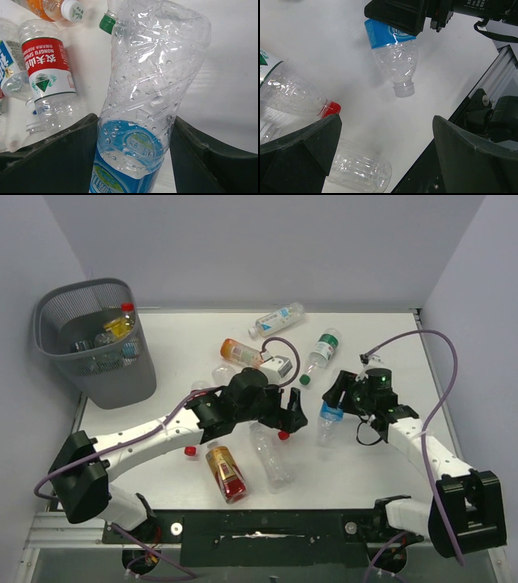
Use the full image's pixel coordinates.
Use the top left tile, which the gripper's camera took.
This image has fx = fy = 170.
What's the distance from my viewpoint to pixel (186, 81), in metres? 0.140 metres
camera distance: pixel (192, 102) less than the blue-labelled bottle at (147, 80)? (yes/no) no
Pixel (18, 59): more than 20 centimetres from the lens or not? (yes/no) yes
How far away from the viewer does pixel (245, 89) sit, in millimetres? 189 millimetres
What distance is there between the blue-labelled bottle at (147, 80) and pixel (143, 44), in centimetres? 3.2 centimetres
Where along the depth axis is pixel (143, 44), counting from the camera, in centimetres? 13.7 centimetres
